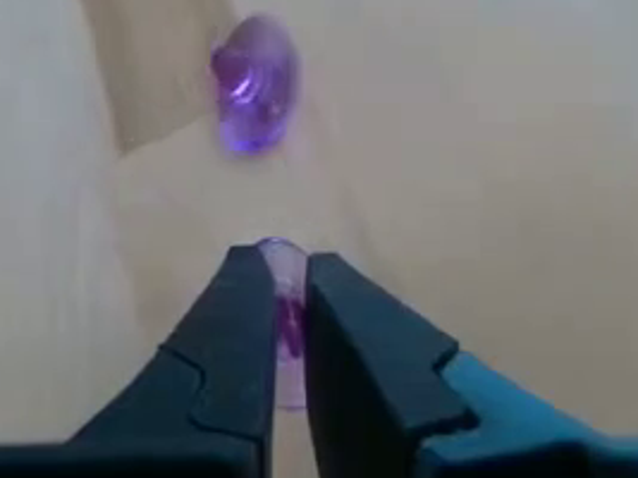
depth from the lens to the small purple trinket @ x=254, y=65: 6 inches
